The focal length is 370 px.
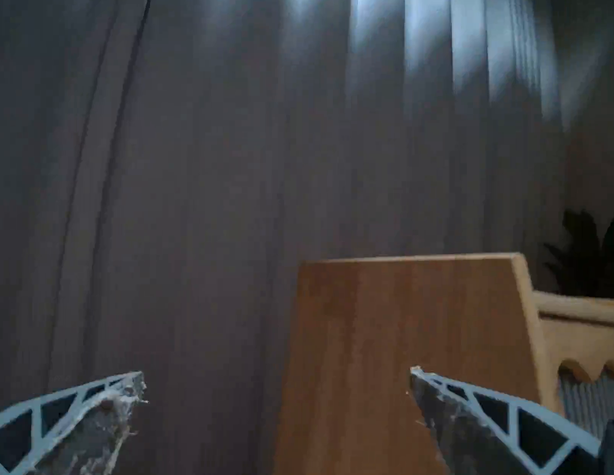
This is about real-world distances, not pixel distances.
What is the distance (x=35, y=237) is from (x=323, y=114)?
2.823 feet

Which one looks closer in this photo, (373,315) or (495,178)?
(373,315)

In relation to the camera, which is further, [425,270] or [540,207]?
[540,207]

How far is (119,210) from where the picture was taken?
0.850 metres

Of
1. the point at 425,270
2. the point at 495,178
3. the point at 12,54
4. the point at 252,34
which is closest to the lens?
the point at 425,270

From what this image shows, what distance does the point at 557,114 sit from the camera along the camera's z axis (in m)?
1.812

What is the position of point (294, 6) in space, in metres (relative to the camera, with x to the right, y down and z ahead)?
(-0.036, -0.750, 1.184)

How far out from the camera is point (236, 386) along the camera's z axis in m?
0.935

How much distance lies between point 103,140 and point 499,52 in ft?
5.419

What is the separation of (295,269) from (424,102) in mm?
806

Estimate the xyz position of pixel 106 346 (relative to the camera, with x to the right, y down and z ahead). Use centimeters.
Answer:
(-46.7, 24.8, 79.8)

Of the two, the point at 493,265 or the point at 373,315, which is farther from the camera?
the point at 373,315

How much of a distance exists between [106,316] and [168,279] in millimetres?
168

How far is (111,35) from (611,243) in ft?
5.620

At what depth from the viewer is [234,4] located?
1082 millimetres

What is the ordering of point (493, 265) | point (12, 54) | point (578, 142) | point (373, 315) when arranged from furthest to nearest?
1. point (578, 142)
2. point (12, 54)
3. point (373, 315)
4. point (493, 265)

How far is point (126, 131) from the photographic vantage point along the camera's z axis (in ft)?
2.879

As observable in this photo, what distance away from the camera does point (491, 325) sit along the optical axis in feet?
0.746

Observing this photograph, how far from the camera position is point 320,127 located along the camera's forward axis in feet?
3.779

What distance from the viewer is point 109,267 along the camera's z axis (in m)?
0.824

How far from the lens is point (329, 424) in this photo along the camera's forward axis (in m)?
0.349

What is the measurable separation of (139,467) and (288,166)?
904mm

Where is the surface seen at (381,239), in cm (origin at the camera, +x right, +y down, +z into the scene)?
(23.9, 0.1, 118.8)
